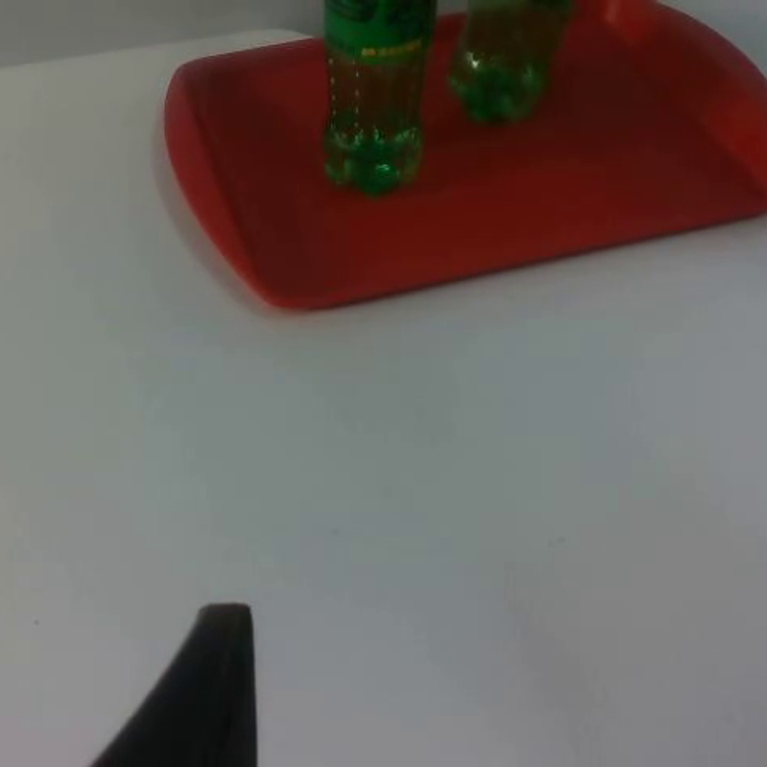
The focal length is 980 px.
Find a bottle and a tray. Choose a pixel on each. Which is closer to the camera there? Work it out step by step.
Bottle: pixel (377, 39), depth ≈ 52.7 cm
Tray: pixel (654, 136), depth ≈ 65.1 cm
Comparison: 52.7 < 65.1
Answer: bottle
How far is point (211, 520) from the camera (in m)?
0.467
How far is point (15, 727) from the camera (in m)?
0.404
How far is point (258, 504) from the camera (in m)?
0.473
